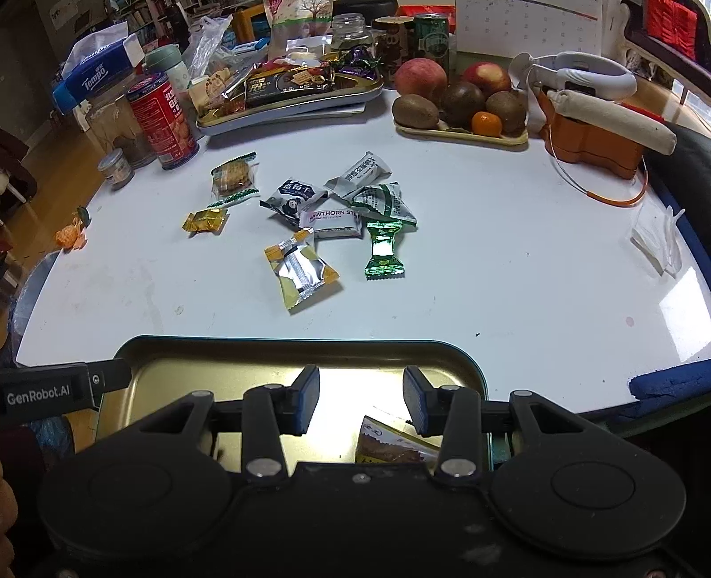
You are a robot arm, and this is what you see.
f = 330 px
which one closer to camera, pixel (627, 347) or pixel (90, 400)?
pixel (90, 400)

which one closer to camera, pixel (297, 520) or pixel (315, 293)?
pixel (297, 520)

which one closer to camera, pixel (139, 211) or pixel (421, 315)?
pixel (421, 315)

